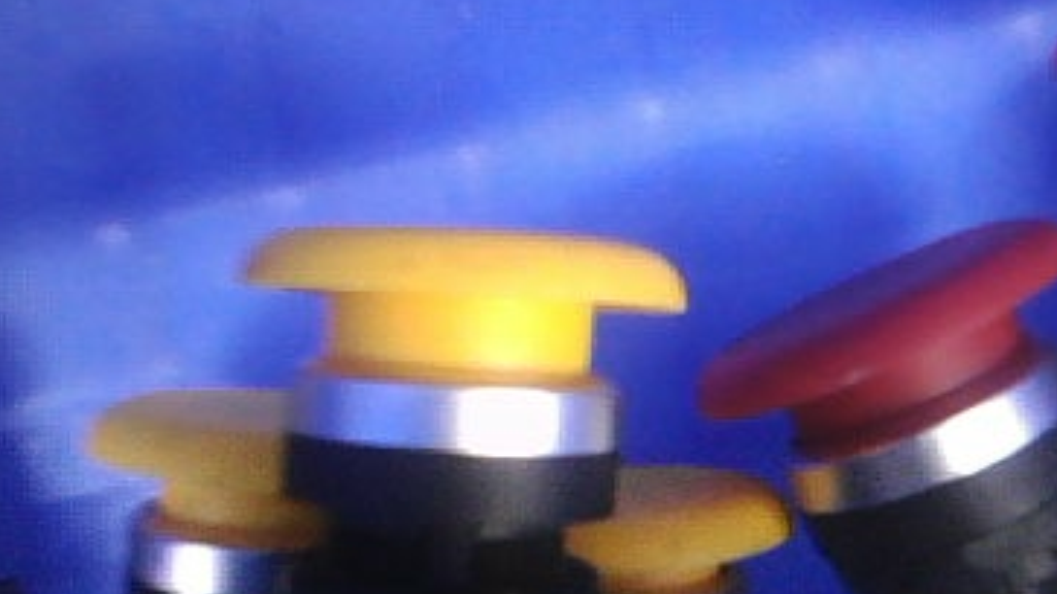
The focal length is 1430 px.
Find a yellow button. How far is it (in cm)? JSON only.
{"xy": [211, 444], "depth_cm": 13.7}
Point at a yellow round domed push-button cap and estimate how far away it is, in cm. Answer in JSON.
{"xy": [429, 301], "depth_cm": 11.2}
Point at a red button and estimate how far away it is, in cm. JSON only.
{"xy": [883, 356], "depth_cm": 12.8}
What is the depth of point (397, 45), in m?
0.168
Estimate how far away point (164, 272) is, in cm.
17.5
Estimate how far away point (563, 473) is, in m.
0.114
